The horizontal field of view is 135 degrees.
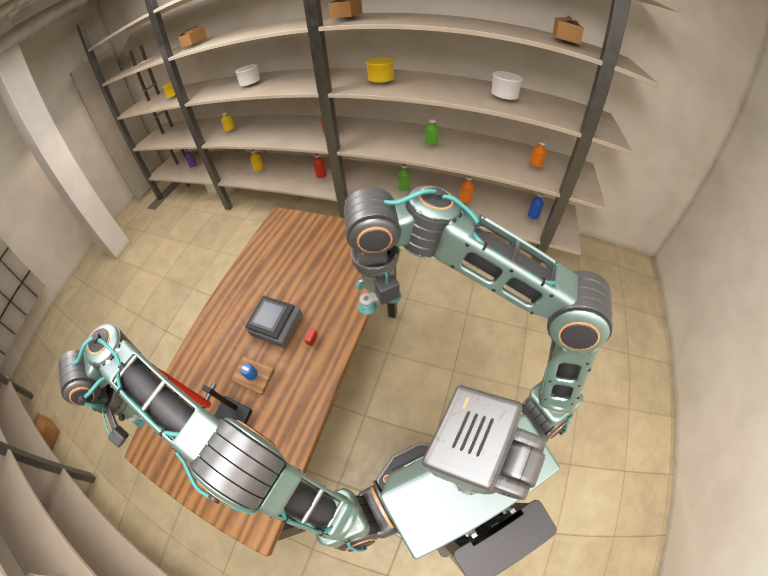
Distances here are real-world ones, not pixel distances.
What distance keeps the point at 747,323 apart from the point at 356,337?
2.391m

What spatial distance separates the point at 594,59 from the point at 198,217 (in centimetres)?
367.0

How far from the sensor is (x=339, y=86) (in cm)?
184.9

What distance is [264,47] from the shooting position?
2177 millimetres

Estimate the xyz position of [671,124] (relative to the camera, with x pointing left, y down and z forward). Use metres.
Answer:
(-2.149, -1.222, 1.549)

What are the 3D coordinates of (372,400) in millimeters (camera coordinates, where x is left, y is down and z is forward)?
(72, 701, 1956)

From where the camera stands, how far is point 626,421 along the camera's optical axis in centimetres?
169.9

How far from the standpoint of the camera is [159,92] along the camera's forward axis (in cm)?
253.9

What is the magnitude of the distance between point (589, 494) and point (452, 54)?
3.084 metres

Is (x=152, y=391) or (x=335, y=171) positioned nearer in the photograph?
(x=152, y=391)

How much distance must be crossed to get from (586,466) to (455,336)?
1.278 meters

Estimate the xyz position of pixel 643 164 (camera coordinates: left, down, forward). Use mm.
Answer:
(-2088, -994, 1918)

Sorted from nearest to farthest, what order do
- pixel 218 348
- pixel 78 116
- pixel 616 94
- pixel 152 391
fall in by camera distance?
pixel 152 391, pixel 218 348, pixel 616 94, pixel 78 116

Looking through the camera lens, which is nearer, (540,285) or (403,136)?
(540,285)

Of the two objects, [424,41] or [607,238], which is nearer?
[424,41]

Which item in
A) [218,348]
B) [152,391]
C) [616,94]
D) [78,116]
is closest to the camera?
[152,391]

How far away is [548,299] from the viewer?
38.9cm

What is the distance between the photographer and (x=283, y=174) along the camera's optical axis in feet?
9.173

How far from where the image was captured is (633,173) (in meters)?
2.022

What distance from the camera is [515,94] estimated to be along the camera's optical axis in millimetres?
1589

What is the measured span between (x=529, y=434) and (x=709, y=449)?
2.273m

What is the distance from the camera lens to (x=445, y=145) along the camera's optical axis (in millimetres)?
2142

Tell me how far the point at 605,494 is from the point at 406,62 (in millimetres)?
3296
